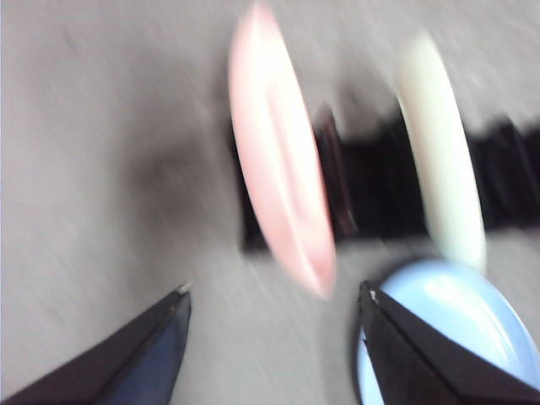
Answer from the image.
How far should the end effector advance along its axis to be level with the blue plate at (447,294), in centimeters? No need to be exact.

About 24 centimeters, forward only.

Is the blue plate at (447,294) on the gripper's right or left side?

That's right.

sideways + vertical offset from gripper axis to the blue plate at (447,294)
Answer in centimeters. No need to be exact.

It's 18 centimeters to the right and 16 centimeters down in the gripper's frame.

